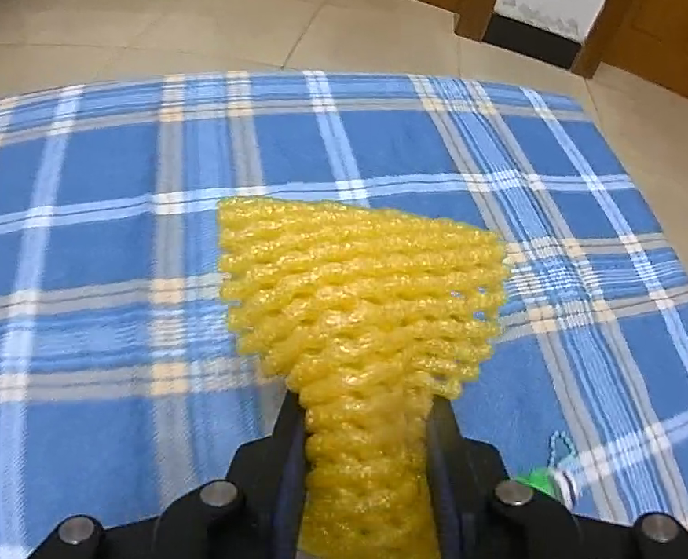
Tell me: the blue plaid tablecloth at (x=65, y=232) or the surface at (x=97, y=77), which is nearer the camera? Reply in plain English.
Weighing the blue plaid tablecloth at (x=65, y=232) against the surface at (x=97, y=77) for camera distance, the nearer is the blue plaid tablecloth at (x=65, y=232).
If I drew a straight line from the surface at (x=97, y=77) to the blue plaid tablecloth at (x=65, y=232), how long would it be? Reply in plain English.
The surface at (x=97, y=77) and the blue plaid tablecloth at (x=65, y=232) sit about 48.4 inches from each other.
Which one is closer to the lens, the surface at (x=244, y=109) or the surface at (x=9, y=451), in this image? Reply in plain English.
Comparing how far the surface at (x=244, y=109) and the surface at (x=9, y=451) are from the camera, the nearer is the surface at (x=9, y=451).
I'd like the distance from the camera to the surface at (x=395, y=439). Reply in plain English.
The depth of the surface at (x=395, y=439) is 3.8 inches.
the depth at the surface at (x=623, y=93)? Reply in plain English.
By my estimate, the surface at (x=623, y=93) is 59.8 inches from the camera.
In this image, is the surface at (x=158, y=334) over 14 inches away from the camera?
No.
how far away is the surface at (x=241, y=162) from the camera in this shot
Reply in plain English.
The camera sees the surface at (x=241, y=162) at a depth of 9.1 inches.
